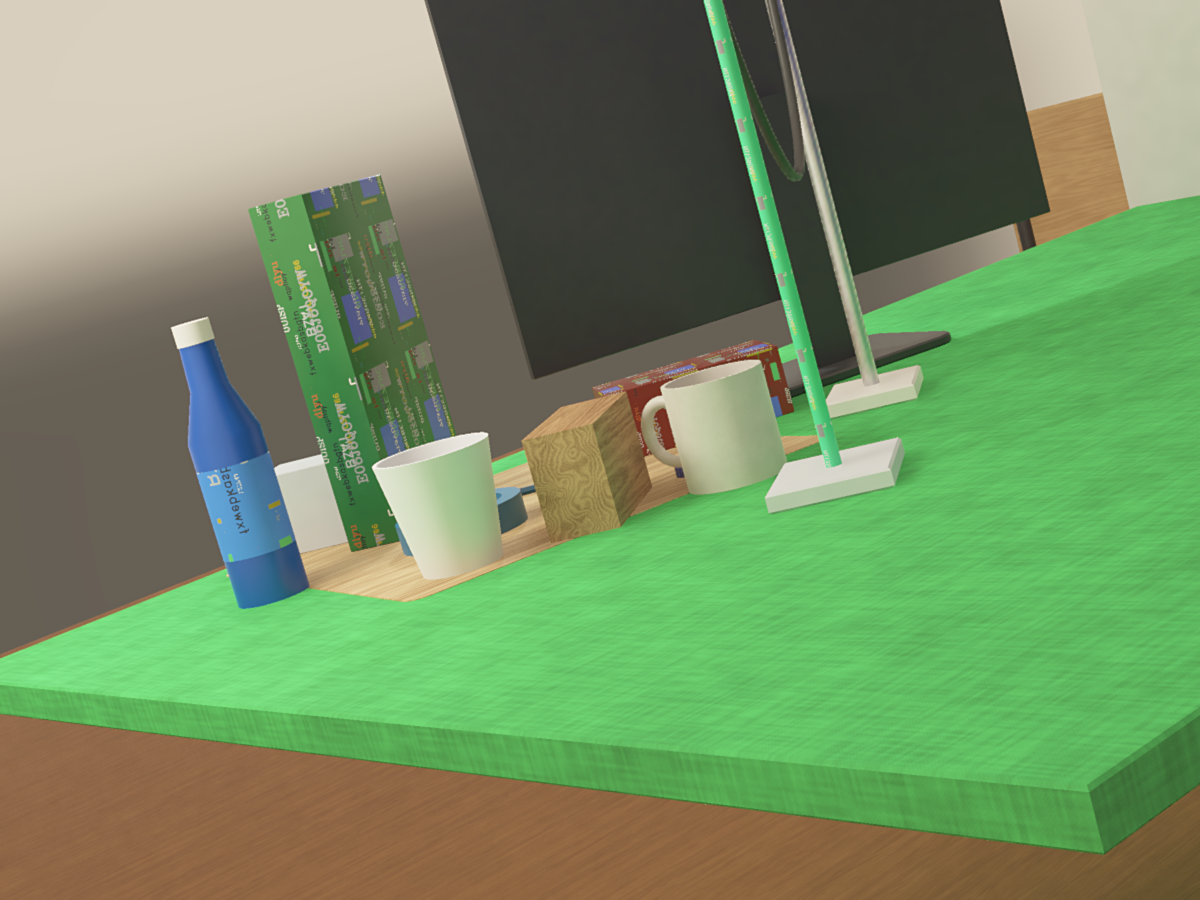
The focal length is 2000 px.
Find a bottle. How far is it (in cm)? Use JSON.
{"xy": [237, 478], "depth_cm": 157.7}
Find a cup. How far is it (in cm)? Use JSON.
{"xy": [445, 504], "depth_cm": 148.2}
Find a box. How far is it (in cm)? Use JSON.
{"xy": [353, 341], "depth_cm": 170.0}
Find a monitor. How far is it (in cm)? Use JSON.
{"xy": [665, 173], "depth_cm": 192.8}
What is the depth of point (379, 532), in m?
1.713
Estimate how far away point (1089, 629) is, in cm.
95.3
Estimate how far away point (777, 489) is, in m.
1.412
